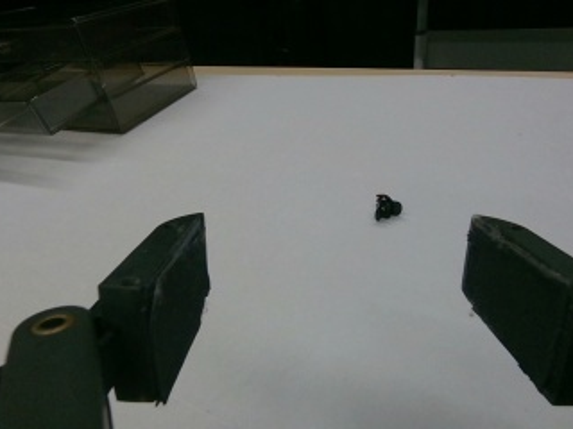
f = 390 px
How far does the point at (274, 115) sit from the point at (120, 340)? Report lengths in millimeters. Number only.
327
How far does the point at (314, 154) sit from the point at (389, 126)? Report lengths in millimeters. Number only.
73
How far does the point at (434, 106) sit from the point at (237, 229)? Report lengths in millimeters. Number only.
217
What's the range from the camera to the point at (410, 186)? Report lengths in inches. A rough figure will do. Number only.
10
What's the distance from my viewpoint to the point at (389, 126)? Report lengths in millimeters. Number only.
319
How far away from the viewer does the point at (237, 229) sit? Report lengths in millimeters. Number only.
238
